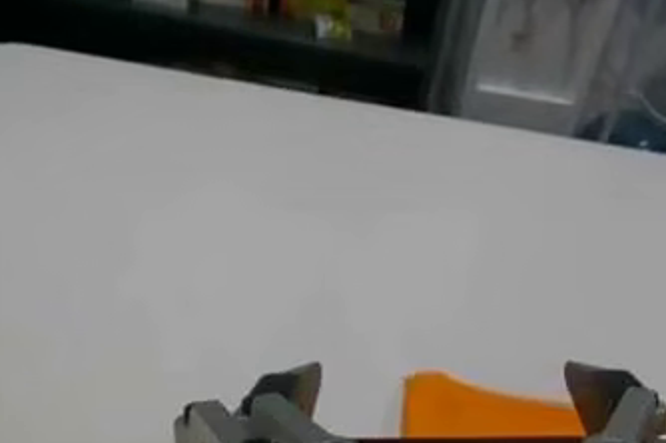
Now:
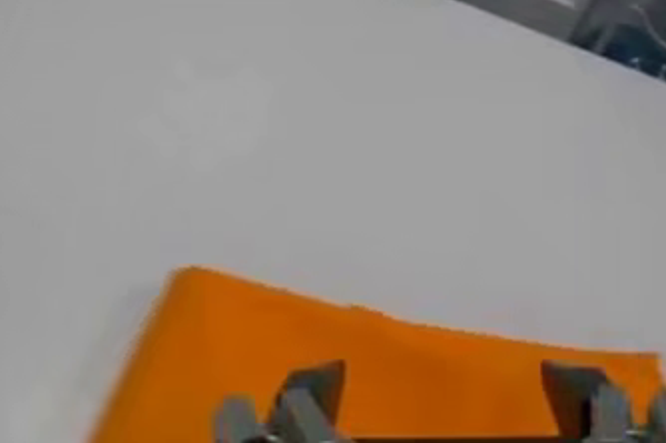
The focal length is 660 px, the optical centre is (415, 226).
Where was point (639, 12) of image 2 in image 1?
[636, 96]
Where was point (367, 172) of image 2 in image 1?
[480, 379]
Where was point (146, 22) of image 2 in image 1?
[152, 233]
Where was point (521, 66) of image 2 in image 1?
[598, 188]
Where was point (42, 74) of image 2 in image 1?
[23, 339]
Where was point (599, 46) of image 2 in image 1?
[604, 136]
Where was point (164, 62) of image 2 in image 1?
[183, 283]
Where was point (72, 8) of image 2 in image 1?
[56, 235]
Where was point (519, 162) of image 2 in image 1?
[651, 314]
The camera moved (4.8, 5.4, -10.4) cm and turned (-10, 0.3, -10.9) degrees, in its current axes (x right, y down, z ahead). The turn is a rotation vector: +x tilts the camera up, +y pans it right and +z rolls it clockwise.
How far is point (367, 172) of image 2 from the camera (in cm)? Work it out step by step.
Match in image 1: (480, 379)
Lens distortion: small
Without the rotation = (480, 379) rotated by (10, -0.3, 10.9) degrees = (456, 271)
Parallax in y = 271 - 172 = 99 px
Pixels from centre = 271 - 226 = 45 px
Depth = (focal length · move down - pixels from centre · move ahead) / parallax = (660 · 5.4 - 45 · (-10.4)) / 99 = (3564 - (-468)) / 99 = 4032 / 99 = 40.7 cm
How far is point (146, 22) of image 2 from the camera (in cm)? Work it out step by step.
Match in image 1: (152, 233)
Lens distortion: small
Without the rotation = (152, 233) rotated by (10, -0.3, 10.9) degrees = (157, 66)
Parallax in y = 66 - 22 = 44 px
Pixels from centre = 66 - 226 = -160 px
Depth = (focal length · move down - pixels from centre · move ahead) / parallax = (660 · 5.4 - (-160) · (-10.4)) / 44 = (3564 - 1664) / 44 = 1900 / 44 = 43.2 cm
